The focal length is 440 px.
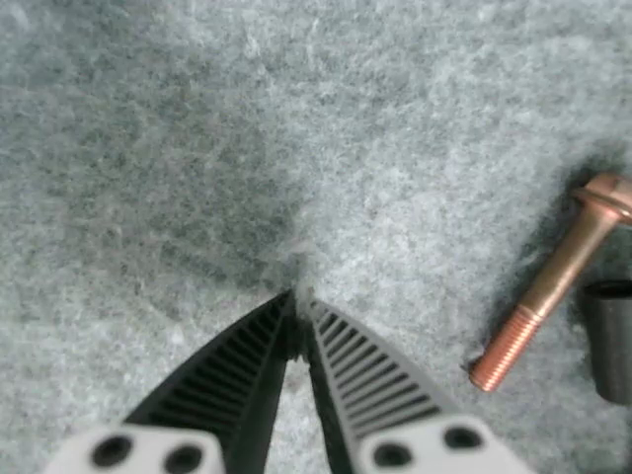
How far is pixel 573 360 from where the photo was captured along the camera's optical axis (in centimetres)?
14.3

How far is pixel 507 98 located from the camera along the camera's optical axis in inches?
5.18

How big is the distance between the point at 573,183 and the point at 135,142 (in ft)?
0.434

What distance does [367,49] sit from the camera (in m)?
0.131

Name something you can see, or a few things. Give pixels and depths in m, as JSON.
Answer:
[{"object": "copper bolt", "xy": [552, 286], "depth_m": 0.135}]

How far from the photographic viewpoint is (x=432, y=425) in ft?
0.246

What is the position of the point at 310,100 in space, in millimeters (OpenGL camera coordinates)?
(-1, 41, -133)

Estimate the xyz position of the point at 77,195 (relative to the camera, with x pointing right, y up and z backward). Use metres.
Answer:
(-0.073, 0.013, -0.137)

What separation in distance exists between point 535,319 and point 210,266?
101 millimetres

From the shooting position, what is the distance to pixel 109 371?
143 mm

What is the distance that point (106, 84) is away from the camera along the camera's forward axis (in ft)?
0.435

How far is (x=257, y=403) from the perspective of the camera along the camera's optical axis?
0.304ft

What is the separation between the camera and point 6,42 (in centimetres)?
13.2

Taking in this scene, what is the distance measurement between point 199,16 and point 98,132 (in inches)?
1.81

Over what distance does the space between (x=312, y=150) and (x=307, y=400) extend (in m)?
0.080
